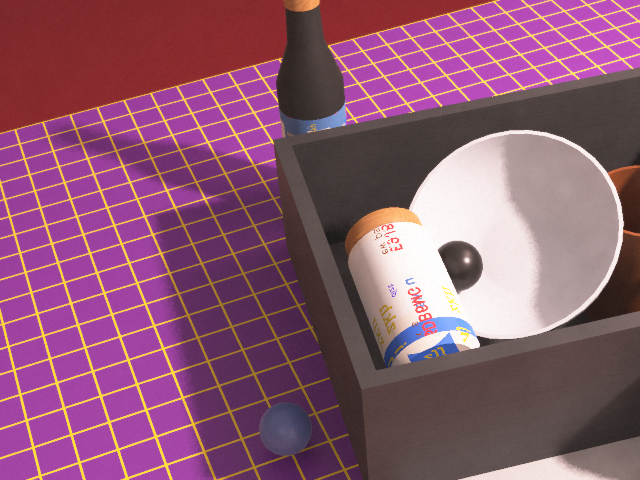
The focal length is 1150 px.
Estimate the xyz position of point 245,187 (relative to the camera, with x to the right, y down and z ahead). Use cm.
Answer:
(-7.3, -5.2, 113.2)

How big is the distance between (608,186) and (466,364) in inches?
7.58

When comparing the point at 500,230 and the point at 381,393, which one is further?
the point at 500,230

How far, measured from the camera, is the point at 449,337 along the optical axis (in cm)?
77.2

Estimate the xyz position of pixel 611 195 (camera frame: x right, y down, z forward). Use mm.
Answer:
(217, -33, 855)

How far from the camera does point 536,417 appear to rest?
0.814m

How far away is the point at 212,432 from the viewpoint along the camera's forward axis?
2.932 feet

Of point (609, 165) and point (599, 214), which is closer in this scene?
point (599, 214)

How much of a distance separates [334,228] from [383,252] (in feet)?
0.727

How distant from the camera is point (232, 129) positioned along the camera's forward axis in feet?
3.976

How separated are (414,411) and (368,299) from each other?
8.8cm

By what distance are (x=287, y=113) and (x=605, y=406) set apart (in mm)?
379

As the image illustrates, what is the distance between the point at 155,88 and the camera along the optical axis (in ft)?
8.173

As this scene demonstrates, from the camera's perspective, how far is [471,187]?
92.7 cm

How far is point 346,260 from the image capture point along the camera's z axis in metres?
1.032

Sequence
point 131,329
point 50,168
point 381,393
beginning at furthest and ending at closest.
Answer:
point 50,168
point 131,329
point 381,393

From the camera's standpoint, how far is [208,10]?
8.993 ft
